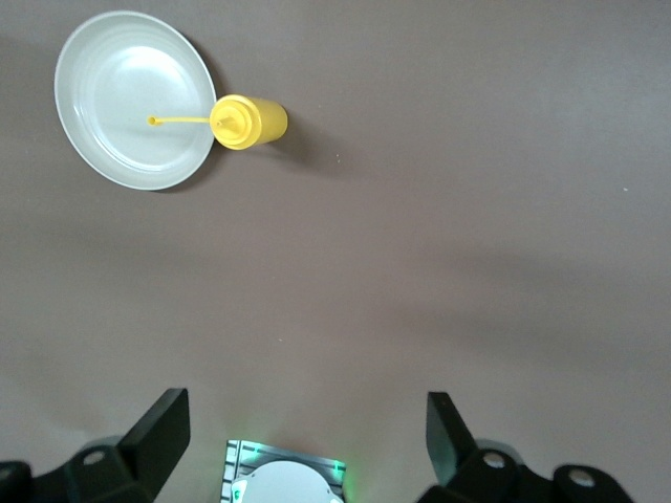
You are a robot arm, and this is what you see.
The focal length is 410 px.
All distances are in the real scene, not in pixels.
A straight line from the point at (x=83, y=408) to the point at (x=323, y=233) would be 49.9 cm long.
Straight-line distance, the point at (x=216, y=312) to the point at (x=148, y=376): 16.6 cm.
Checking the point at (x=216, y=312) against the point at (x=325, y=49), the farther from the camera turns out to be the point at (x=216, y=312).
Of the point at (x=433, y=262) and the point at (x=83, y=408), the lower depth value goes to the point at (x=433, y=262).
The estimated depth of the point at (x=148, y=376) from the camera is 62.5 cm.
